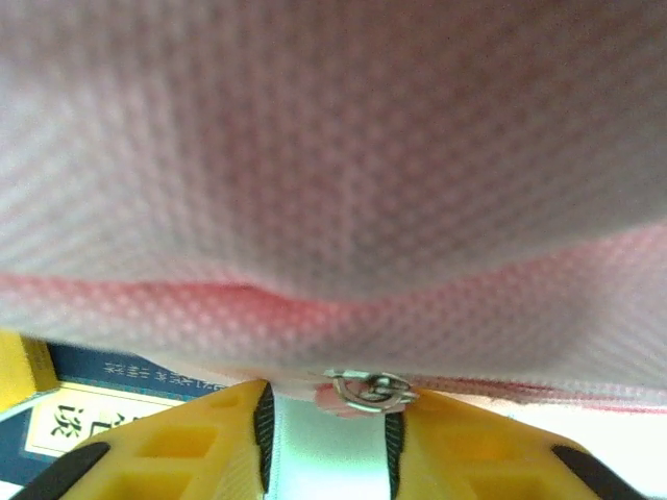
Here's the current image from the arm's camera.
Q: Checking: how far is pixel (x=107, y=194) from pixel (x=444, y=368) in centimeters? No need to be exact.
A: ~5 centimeters
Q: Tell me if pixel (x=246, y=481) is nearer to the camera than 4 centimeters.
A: no
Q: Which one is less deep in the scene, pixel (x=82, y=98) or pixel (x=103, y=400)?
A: Pixel (x=82, y=98), I think.
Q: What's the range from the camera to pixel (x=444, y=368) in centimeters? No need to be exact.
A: Estimated at 6 centimeters.
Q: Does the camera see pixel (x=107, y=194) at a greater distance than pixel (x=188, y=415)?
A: no
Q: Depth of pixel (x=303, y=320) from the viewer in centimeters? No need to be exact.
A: Its depth is about 6 centimeters.
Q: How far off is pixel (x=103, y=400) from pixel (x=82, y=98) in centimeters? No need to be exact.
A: Just about 16 centimeters.
